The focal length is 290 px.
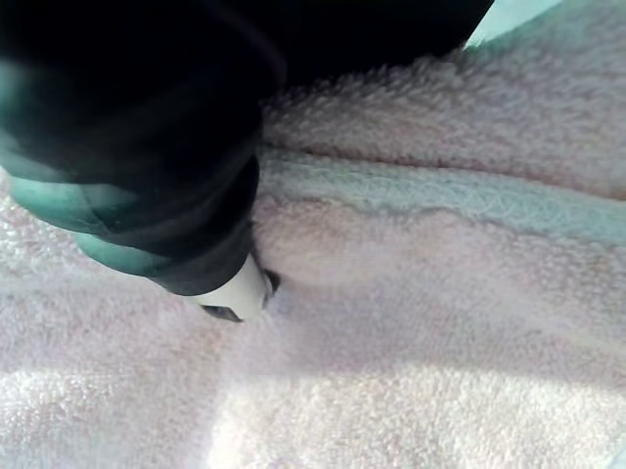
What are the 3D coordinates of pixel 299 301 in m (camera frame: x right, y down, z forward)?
(-0.002, 0.021, 0.112)

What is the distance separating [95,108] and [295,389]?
0.109 metres

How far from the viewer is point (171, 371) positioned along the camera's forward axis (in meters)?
0.115

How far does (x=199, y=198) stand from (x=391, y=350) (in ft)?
0.297

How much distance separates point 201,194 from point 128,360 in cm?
8.7

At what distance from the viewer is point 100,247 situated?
0.068m

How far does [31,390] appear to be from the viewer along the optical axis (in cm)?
10.9

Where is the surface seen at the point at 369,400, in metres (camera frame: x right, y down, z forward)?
(0.025, 0.061, 0.115)

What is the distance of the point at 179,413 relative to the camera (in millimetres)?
116

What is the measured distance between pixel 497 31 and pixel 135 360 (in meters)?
0.158

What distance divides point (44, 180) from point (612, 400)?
20.0 centimetres

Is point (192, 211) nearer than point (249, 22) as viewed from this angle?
No

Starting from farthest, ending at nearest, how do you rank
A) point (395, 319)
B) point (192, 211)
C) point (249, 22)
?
point (395, 319), point (192, 211), point (249, 22)

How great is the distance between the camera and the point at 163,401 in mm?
115

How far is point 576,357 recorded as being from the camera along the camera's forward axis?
0.385 ft

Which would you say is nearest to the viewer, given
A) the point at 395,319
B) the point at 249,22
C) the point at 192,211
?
the point at 249,22

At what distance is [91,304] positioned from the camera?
10.7 centimetres

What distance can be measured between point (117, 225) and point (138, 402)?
8.8 cm

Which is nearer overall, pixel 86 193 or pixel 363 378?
pixel 86 193

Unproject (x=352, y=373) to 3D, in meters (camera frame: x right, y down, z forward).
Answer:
(0.019, 0.050, 0.115)

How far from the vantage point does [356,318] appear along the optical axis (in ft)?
0.369

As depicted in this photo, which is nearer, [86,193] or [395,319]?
[86,193]

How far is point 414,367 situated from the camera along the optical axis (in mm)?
114
